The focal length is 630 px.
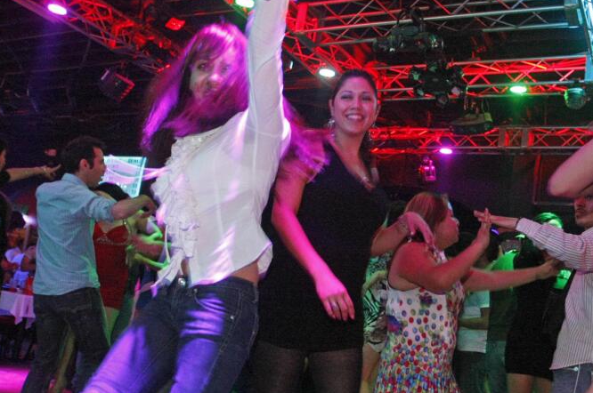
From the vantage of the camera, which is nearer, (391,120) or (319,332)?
(319,332)

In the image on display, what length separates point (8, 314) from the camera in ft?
26.7

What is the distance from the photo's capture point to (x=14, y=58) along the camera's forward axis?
43.8 feet

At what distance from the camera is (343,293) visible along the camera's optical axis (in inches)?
76.1

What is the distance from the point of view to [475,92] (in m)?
10.9

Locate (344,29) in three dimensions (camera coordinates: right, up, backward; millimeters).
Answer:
(721, 2456, -9486)

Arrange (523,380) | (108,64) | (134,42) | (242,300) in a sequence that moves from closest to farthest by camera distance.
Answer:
(242,300), (523,380), (134,42), (108,64)

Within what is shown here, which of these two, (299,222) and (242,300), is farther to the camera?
(299,222)

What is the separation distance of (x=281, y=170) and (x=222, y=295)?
66cm

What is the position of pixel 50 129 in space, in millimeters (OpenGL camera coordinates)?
(-6130, 1664, -17052)

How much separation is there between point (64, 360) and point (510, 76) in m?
7.77

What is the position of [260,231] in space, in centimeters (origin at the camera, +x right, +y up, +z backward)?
(-10, -10, -186)

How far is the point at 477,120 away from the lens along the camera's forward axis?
10.7 meters

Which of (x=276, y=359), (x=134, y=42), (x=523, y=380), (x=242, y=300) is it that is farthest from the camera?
(x=134, y=42)

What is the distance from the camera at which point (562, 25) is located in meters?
8.36

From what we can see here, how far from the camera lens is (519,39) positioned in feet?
32.4

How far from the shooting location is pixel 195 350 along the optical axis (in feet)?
5.48

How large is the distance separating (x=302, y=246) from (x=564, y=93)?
351 inches

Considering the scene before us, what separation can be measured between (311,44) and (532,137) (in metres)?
5.08

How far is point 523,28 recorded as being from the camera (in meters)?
8.46

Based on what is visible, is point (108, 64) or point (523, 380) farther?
point (108, 64)

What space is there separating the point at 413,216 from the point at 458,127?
880 centimetres

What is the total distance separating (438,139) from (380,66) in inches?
90.0
